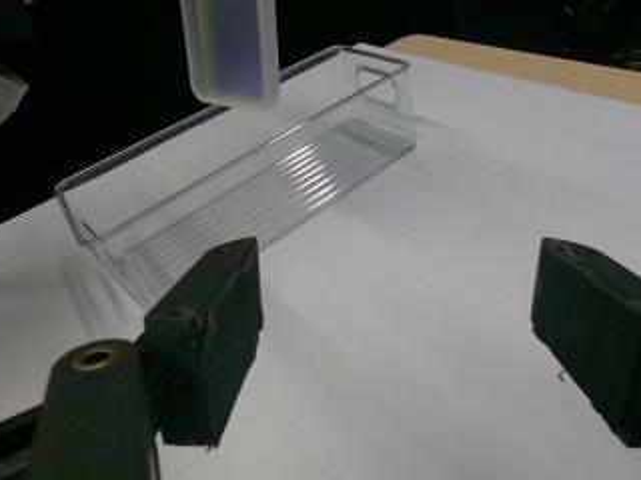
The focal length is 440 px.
the depth at pixel (377, 21)? Pixel (377, 21) sits 50.5 inches from the camera.
the depth at pixel (199, 39)? Pixel (199, 39) sits 10.4 inches from the camera.
the depth at pixel (459, 339)? Pixel (459, 339) sits 8.9 inches from the camera.
the depth at pixel (303, 337)? Pixel (303, 337) sits 10.0 inches from the camera.
the depth at pixel (487, 205)? Pixel (487, 205) sits 11.5 inches from the camera.
